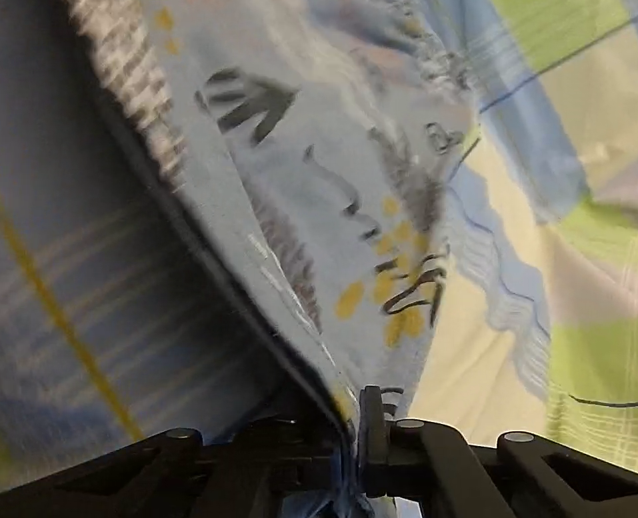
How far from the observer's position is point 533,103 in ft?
1.715

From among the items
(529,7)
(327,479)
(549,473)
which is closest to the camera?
(549,473)

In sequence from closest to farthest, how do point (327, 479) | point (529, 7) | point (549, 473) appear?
point (549, 473) → point (327, 479) → point (529, 7)

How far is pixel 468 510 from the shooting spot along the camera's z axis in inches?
2.43

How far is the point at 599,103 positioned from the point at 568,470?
0.555 meters

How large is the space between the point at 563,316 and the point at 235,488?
439 millimetres

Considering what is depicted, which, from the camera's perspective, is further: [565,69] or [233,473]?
[565,69]

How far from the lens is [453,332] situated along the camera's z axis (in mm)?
269

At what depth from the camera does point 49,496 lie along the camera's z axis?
0.202 feet

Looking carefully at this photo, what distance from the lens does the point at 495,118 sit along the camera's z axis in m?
0.543

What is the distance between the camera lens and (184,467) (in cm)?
7.8

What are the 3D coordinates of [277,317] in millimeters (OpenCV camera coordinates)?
(-9, 13, 107)

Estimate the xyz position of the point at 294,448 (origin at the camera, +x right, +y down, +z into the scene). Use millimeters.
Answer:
(-5, 36, 91)

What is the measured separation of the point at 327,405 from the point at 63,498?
0.060 m

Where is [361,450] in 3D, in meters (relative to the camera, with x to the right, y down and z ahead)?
(0.008, 0.039, 0.098)

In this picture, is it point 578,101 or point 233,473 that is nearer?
point 233,473

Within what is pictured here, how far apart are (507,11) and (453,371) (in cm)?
43.2

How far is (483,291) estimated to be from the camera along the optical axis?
32.0 centimetres

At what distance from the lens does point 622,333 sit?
385mm

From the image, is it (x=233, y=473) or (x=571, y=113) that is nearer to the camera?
(x=233, y=473)

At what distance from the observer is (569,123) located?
520 mm

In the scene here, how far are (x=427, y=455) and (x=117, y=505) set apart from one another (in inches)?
2.16

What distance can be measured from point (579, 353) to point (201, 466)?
1.370 ft
